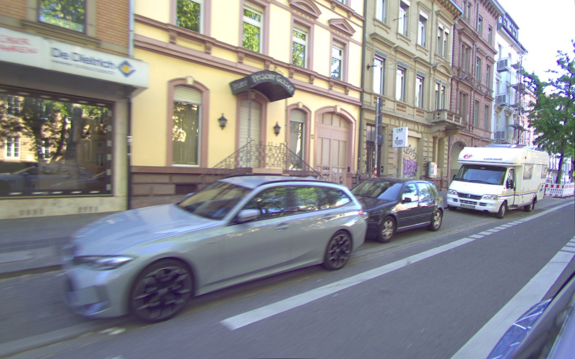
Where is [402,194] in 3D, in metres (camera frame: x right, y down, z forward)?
(2.83, 0.43, 7.07)

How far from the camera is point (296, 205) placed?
14.4ft

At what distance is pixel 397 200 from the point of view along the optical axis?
696 cm

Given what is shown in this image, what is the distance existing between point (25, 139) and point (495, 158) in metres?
20.5

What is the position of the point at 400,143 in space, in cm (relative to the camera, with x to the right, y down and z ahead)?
(663, -179, 1689)

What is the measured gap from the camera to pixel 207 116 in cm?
1023

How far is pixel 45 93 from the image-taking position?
24.5 ft

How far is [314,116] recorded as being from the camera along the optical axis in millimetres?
13430

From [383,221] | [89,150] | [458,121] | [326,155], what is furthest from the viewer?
[458,121]

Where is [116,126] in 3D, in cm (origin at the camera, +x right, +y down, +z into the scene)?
(-478, -137, 851)

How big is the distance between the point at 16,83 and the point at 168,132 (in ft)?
12.1

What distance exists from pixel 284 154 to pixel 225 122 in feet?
7.87

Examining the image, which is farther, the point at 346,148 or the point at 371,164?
the point at 371,164

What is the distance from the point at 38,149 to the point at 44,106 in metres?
6.40

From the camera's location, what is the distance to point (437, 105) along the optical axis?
2113cm

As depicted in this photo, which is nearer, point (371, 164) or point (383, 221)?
point (383, 221)

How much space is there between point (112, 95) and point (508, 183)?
551 inches

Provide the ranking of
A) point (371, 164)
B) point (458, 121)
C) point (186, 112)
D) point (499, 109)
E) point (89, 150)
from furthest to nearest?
point (499, 109) → point (458, 121) → point (371, 164) → point (186, 112) → point (89, 150)

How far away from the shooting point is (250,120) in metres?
10.0

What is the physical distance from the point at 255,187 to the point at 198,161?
6847 mm

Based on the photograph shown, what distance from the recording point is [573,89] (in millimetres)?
26194

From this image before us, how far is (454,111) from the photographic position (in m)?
20.1

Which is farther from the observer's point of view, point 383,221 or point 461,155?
point 461,155
